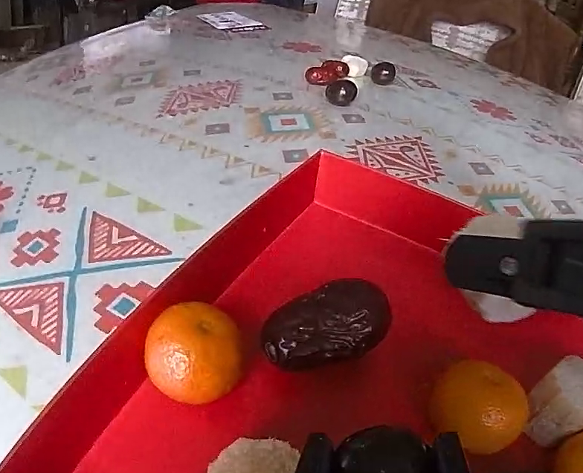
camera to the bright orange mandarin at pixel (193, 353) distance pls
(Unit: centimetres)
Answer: Approx. 14.6 centimetres.
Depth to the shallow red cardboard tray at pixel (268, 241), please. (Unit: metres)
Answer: Approx. 0.232 metres.
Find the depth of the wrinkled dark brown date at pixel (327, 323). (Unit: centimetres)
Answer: Approx. 16.5 centimetres.
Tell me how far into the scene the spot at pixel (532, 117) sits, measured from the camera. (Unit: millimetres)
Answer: Approx. 466 millimetres.
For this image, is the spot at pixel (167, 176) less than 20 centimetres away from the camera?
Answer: No.
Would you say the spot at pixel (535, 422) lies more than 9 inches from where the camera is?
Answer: No.
